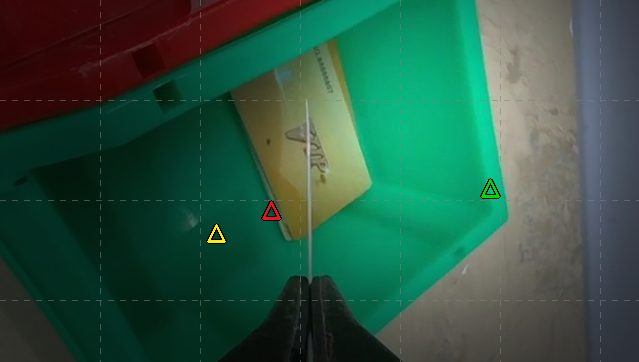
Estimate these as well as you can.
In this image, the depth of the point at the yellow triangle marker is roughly twenty-four centimetres.
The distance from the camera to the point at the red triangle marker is twenty-six centimetres.
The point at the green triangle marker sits twenty-three centimetres from the camera.
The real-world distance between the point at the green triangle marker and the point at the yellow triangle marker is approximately twelve centimetres.
